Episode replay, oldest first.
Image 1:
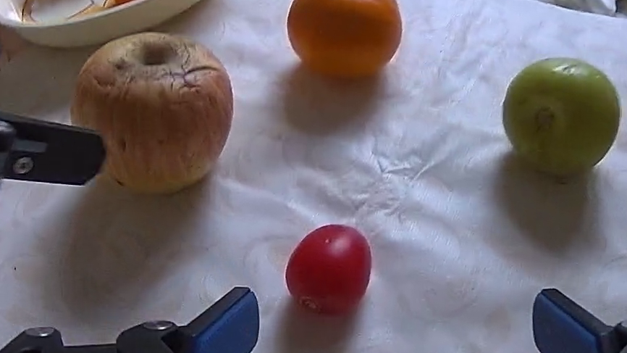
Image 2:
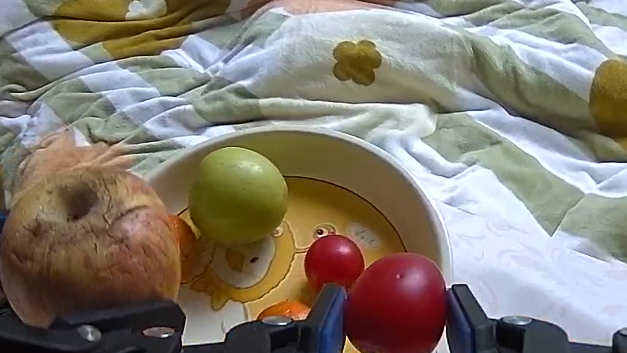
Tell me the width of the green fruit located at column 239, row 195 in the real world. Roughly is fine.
Looks like 2 inches.

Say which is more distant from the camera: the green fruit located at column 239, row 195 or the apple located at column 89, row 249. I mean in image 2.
Probably the green fruit.

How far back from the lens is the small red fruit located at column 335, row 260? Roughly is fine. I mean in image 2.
Its depth is about 10 inches.

